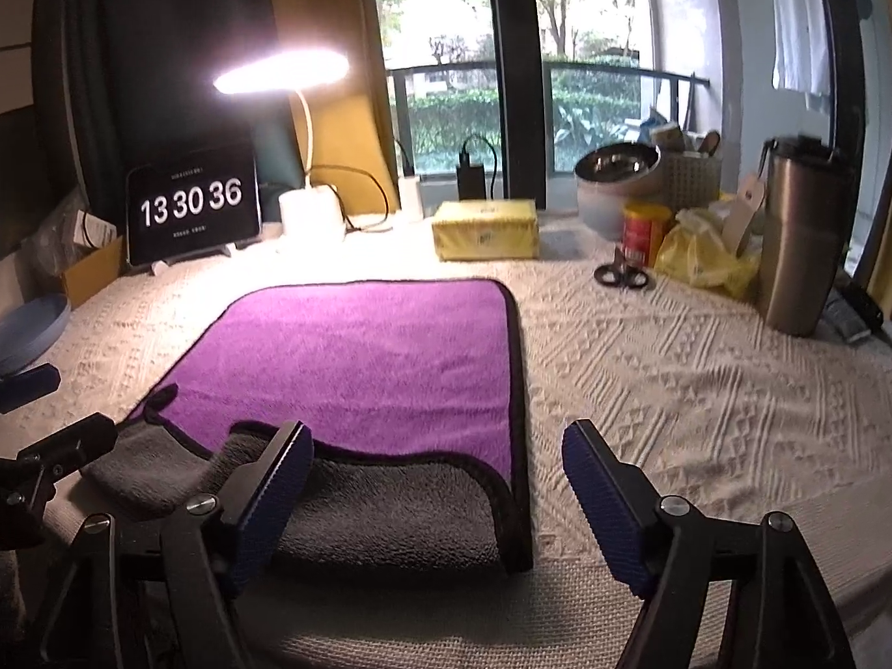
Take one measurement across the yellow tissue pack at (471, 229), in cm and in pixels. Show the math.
Physical span ~ 11.8 cm
Edge pixels: (432, 231), (538, 228)
Span in the image = sqrt((538 - 432)**2 + (231 - 228)**2) = 106 px
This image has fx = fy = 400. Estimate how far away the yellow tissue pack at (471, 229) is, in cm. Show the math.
Distance = focal length * physical span / span in the image = 400 * 11.8 / 106 = 44.5 cm
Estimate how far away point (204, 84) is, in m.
0.507
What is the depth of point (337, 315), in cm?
36.3
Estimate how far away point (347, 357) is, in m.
0.303
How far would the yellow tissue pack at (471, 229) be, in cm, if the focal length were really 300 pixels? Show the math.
Distance = focal length * physical span / span in the image = 300 * 11.8 / 106 = 33.4 cm
